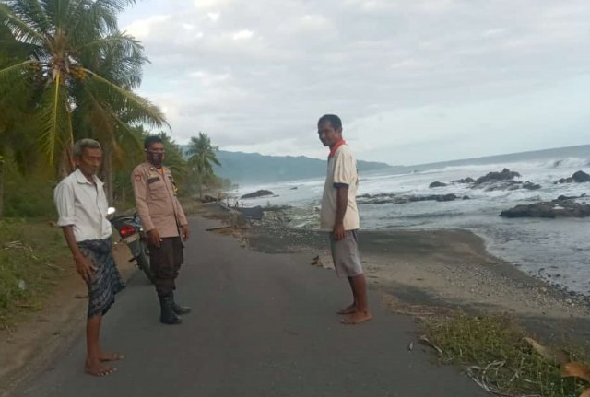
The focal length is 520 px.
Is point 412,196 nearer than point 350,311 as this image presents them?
No

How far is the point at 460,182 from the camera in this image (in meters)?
45.9

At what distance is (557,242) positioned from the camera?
13.4 meters

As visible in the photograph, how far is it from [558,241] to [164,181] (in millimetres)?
11826

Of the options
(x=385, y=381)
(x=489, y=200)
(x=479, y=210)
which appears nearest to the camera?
(x=385, y=381)

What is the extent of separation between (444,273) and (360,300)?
5.06m

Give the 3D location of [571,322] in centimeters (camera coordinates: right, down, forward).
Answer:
(310, 140, 582)

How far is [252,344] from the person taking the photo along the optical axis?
4.43 m

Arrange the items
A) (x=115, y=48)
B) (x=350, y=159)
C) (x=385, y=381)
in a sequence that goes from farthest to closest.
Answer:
(x=115, y=48) → (x=350, y=159) → (x=385, y=381)

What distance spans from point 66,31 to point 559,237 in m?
14.1

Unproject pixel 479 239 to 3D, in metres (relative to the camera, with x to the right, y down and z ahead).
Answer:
(5.36, 1.18, 15.04)

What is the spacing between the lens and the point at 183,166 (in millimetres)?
41343

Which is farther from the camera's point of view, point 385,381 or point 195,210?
point 195,210

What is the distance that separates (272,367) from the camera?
3.90 metres

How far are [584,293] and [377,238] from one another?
793 centimetres

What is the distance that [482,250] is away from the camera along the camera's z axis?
512 inches

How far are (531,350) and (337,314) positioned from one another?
1921 millimetres

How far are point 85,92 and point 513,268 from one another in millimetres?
11219

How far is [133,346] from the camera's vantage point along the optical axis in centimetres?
452

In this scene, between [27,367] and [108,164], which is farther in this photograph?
[108,164]

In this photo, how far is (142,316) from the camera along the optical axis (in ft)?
18.2

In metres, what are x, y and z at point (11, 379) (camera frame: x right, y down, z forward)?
(-2.16, 1.38, 3.89)

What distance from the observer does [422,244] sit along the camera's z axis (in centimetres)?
1411
